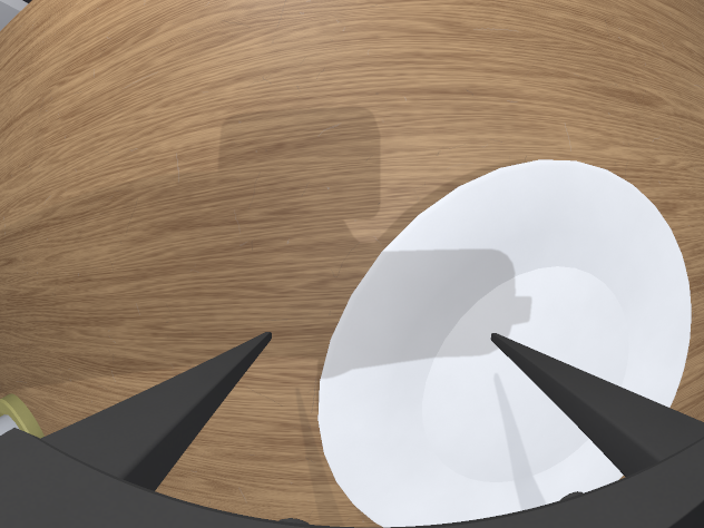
what is distance of the plate @ (439, 368) to the camera

6 inches

Guess how far point (682, 250) is from the lens.

6 inches

quick q: point (208, 478) under 4 inches from the cam? Answer yes or no.

no

Say whether point (387, 135) is located less than 10 inches from the camera that shot this. Answer yes or no.

yes

Give me the range from the camera to point (225, 157).

6 inches

Estimate depth: point (176, 99).

6 inches

